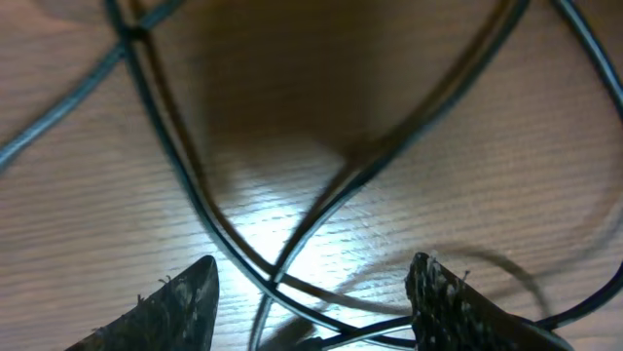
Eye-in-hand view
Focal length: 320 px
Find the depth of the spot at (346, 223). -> Approx. 13.3cm
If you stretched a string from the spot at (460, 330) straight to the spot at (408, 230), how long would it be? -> Approx. 6.5cm
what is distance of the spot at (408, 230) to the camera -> Approx. 13.5cm
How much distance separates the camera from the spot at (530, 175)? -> Approx. 13.2cm
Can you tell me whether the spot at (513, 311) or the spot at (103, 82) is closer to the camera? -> The spot at (103, 82)
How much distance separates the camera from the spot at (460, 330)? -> Approx. 7.1cm
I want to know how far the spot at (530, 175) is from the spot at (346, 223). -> Approx. 8.0cm
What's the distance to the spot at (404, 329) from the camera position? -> Approx. 14.5cm
